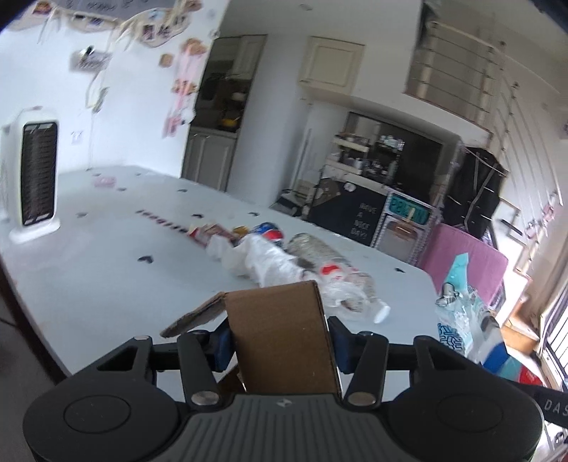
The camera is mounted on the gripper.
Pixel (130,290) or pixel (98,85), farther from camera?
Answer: Pixel (98,85).
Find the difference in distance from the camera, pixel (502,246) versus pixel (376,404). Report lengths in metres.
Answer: 1.62 m.
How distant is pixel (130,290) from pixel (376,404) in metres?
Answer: 0.35 m.
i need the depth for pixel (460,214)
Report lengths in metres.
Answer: 1.72 m.
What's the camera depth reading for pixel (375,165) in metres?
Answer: 2.09 m.
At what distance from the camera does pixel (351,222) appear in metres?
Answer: 2.23 m.
